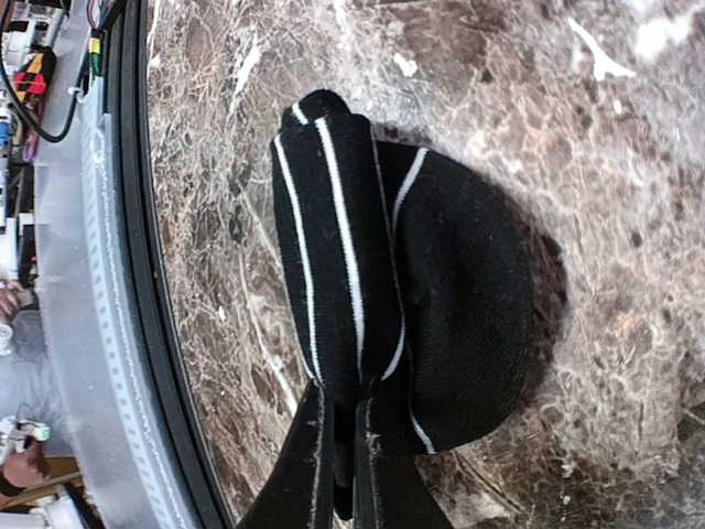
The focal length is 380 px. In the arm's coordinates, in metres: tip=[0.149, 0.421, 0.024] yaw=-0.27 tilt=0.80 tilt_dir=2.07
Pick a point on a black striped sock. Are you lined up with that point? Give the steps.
Black striped sock: pixel (441, 298)
Going straight down, the gripper lands at: (346, 400)
Offset right in the picture ≈ 0.017 m
Offset up in the picture ≈ 0.023 m
Picture right, in the arm's axes = (cos(yaw), sin(yaw)) = (cos(-0.27), sin(-0.27)) = (0.964, -0.267)
Picture up, in the arm's axes = (-sin(yaw), cos(yaw)) = (0.267, 0.964)
Move = offset right * picture right + offset up * picture up = 0.017 * (0.964, -0.267) + 0.023 * (0.267, 0.964) = (0.023, 0.018) m
Goal = tip + move = (0.149, 0.421) + (0.023, 0.018) = (0.172, 0.439) m
Length of the move = sqrt(0.023^2 + 0.018^2) = 0.029 m
Lined up (within 0.02 m)? 0.029 >= 0.02, so no
